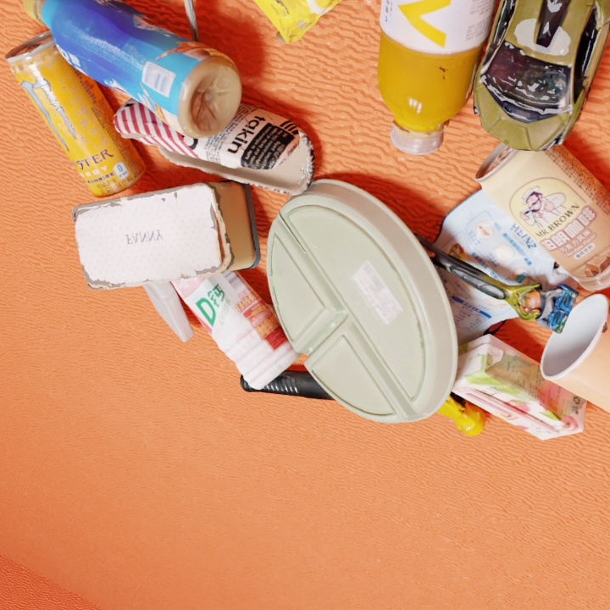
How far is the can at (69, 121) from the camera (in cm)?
70.9
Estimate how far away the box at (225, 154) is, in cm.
64.3
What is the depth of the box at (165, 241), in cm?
72.1
